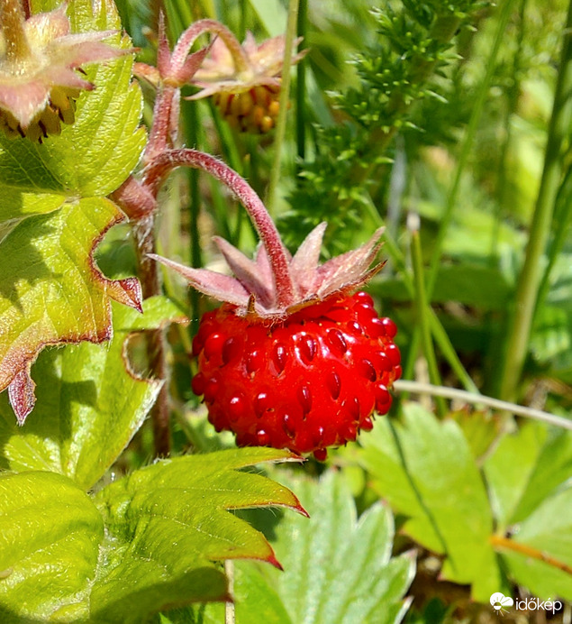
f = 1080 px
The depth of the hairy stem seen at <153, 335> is 0.07 meters.
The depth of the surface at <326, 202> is 0.08 meters.
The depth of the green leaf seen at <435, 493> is 0.08 meters.
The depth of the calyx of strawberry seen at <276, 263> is 0.06 meters.
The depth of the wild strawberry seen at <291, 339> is 0.06 meters.
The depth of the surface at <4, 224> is 0.06 meters.
